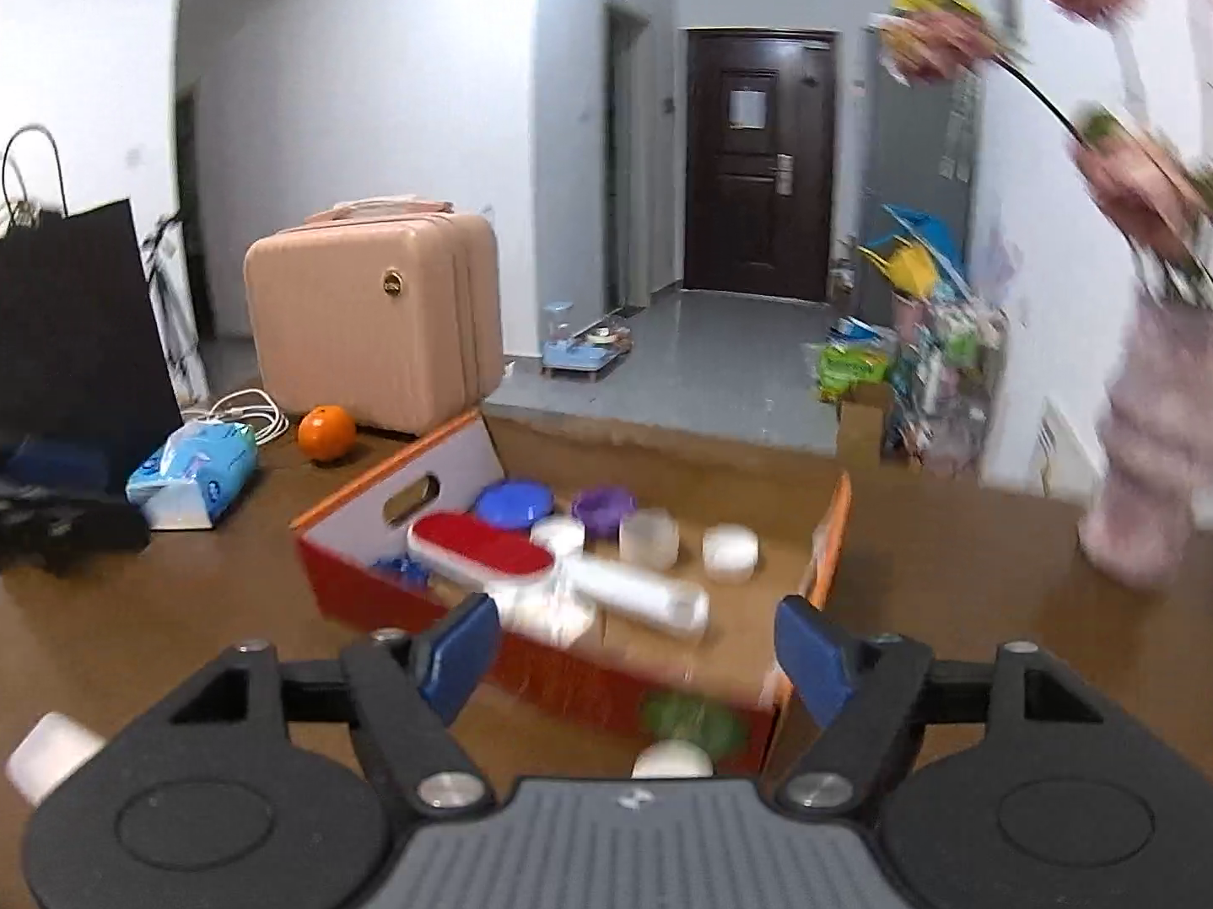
<question>What is the distance between the blue lid seen at x=514, y=503 and the purple lid seen at x=603, y=508, measured point to point? [cm] Reply in plain English.</question>
<answer>The estimated distance from the purple lid seen at x=603, y=508 to the blue lid seen at x=514, y=503 is 7.4 cm.</answer>
<question>What's the distance from my viewpoint to the red-topped case? [cm] Reply in plain English.</question>
<answer>The distance between the lens and the red-topped case is 42.1 cm.</answer>
<question>Which of the blue lid seen at x=514, y=503 and the pink suitcase is the camera farther from? Reply in plain English.</question>
<answer>Of the two, the blue lid seen at x=514, y=503 and the pink suitcase, the farther is the pink suitcase.</answer>
<question>Next: the blue tissue pack or the pink vase, which is closer to the camera? Reply in plain English.</question>
<answer>Of the two, the blue tissue pack and the pink vase, the one nearest the camera is the pink vase.</answer>
<question>Out of the white tube and the purple lid seen at x=603, y=508, which is closer in? Reply in plain English.</question>
<answer>In this photo, of the white tube and the purple lid seen at x=603, y=508, the one closer to the camera is the white tube.</answer>
<question>Measure the width of the purple lid seen at x=603, y=508 from the image. [cm] Reply in plain English.</question>
<answer>The physical width of the purple lid seen at x=603, y=508 comes out to 4.6 cm.</answer>
